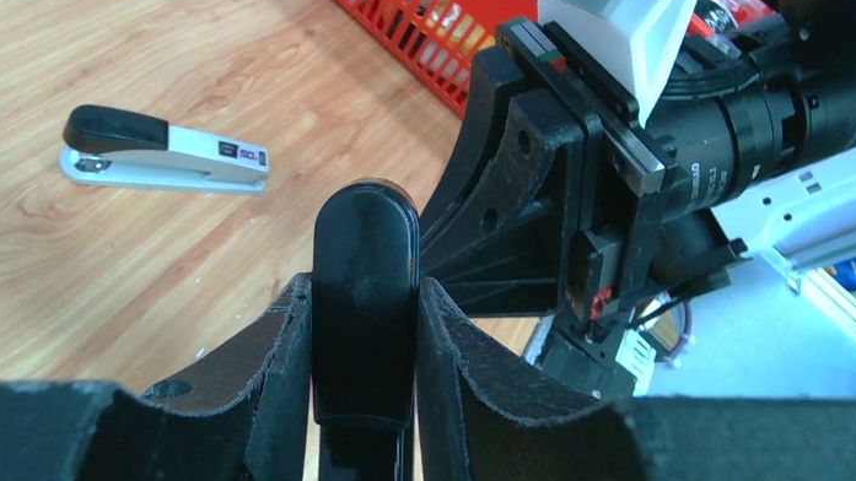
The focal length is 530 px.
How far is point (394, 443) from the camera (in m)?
0.135
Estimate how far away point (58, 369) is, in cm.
33.5
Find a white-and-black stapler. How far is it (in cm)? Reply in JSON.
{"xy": [166, 158], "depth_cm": 39.2}
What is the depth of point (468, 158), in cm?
18.9
